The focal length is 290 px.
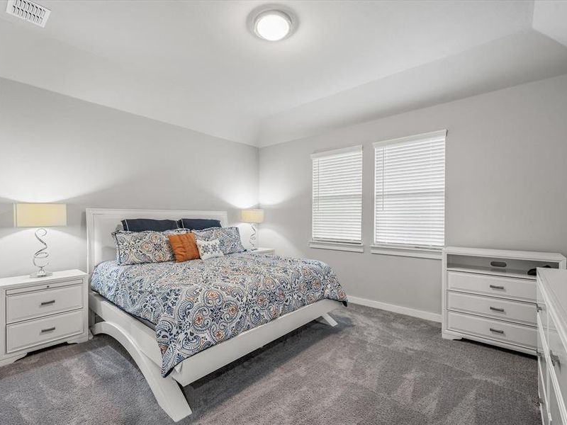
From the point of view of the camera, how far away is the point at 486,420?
67.5 inches

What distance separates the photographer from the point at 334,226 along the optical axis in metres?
4.17

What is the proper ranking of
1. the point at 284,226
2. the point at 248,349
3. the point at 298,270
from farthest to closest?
the point at 284,226 > the point at 298,270 > the point at 248,349

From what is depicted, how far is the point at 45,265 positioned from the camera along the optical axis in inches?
109

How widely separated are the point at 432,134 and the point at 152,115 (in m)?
3.38

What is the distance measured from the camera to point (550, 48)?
2486 mm

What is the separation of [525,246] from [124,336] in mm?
3618

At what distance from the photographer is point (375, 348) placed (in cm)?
260

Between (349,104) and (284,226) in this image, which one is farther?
(284,226)

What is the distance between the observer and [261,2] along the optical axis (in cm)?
212

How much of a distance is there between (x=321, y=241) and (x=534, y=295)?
2.39 meters

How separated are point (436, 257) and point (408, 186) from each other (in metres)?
0.86

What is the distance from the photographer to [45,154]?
281cm

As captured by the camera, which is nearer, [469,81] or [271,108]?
[469,81]

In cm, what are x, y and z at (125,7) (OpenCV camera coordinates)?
(-118, -154, 213)

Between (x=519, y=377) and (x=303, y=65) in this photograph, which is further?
(x=303, y=65)

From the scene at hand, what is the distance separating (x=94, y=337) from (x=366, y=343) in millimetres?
2597

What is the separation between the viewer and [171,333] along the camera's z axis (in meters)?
1.73

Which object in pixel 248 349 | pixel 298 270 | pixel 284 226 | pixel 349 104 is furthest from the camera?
pixel 284 226

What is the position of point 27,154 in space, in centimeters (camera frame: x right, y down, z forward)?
(-246, -56, 270)

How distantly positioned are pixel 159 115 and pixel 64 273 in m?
2.16

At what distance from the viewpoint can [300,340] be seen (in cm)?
274

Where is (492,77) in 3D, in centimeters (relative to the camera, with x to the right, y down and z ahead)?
(199, -129, 284)
